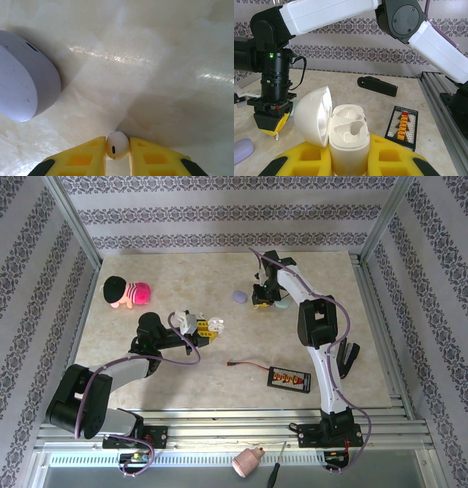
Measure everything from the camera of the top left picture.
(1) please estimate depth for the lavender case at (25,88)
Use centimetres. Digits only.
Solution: 7.2
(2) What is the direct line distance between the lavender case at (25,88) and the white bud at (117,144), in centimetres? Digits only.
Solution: 5.7
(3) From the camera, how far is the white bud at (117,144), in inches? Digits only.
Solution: 3.2
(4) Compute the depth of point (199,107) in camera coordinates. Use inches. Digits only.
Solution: 2.9
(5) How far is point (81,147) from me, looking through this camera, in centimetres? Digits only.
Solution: 7.5
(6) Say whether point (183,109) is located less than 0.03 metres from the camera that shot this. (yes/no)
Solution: No
